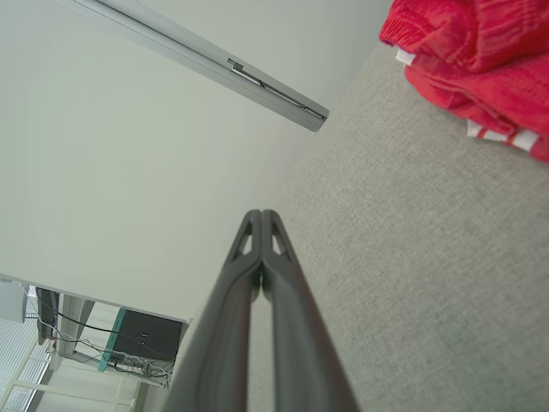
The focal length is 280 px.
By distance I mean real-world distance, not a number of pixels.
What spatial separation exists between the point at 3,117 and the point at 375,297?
90.9cm

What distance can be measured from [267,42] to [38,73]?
1.695ft

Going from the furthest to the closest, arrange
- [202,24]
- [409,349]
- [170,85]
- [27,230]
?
[27,230]
[170,85]
[202,24]
[409,349]

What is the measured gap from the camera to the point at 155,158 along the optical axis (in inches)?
28.12

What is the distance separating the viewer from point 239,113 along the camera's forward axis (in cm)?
65.2

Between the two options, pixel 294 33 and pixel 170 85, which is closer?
pixel 294 33

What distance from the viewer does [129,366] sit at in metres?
1.78

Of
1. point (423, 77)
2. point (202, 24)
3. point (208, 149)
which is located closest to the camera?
point (423, 77)

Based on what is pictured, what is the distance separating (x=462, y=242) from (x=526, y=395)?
68 mm

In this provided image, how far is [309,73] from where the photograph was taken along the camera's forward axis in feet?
1.98

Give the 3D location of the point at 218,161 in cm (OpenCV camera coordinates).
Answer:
(-14.7, -11.8, 72.3)

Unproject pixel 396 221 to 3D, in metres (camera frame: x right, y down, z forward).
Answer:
(0.081, 0.010, 0.189)

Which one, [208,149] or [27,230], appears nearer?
[208,149]

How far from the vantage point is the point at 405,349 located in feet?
0.50

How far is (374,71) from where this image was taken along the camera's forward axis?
302 millimetres

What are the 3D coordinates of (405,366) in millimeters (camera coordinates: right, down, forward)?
(69, 85, 149)

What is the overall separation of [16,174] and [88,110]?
0.33 metres

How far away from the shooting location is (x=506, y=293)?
0.399 feet

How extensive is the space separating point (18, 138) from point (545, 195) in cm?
96.7

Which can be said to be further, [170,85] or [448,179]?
[170,85]

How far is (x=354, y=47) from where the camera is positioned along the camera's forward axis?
57.3 cm

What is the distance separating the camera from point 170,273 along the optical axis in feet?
3.23

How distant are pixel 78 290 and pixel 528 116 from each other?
4.299 feet
